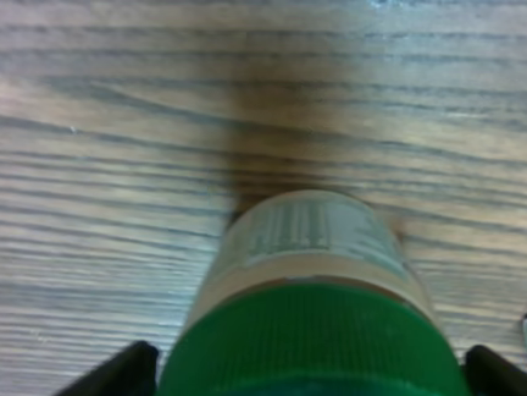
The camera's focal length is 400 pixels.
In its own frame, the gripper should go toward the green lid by 1 millimeter left and 25 millimeters up.
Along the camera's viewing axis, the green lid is 62 millimeters out.
